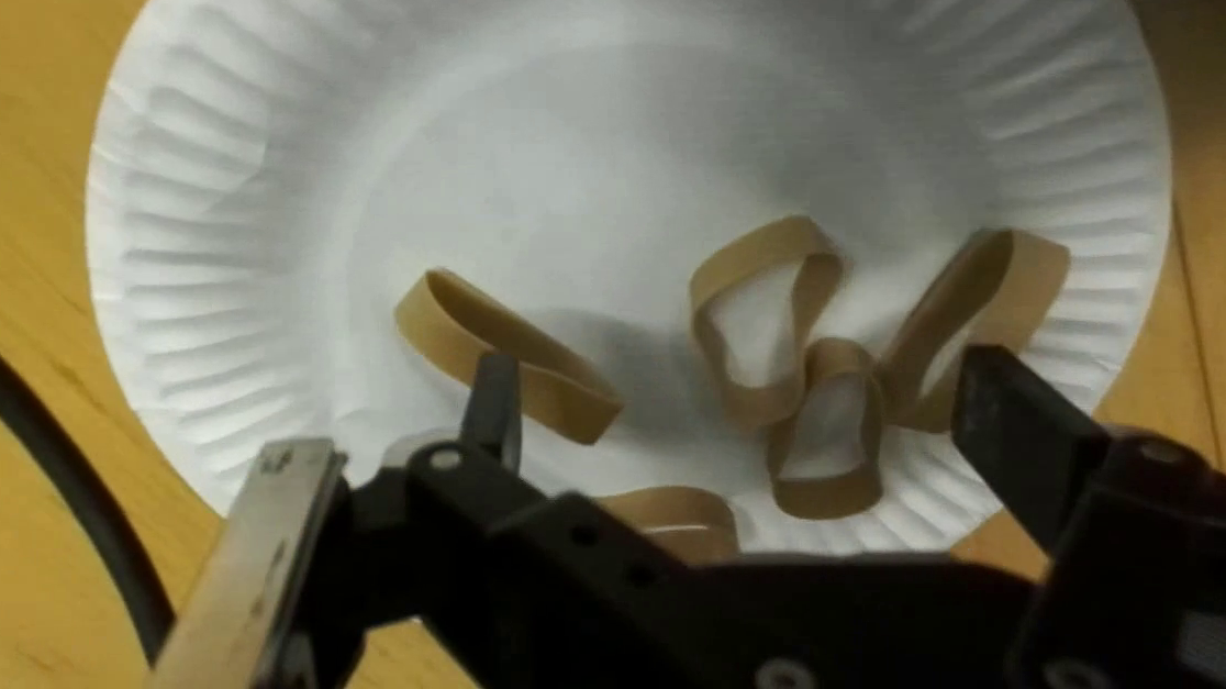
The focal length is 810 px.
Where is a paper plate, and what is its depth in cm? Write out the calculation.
Location: (517, 91)
Edge pixels: (87, 225), (1167, 225)
Size in pixels = 1167 - 87 = 1080 px
Actual size ~ 22.1 cm
Depth = focal length * actual size / size in pixels = 810 * 22.1 / 1080 = 16.6 cm
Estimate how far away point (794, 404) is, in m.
0.200
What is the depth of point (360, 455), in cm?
21.3
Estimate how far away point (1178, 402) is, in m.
0.206
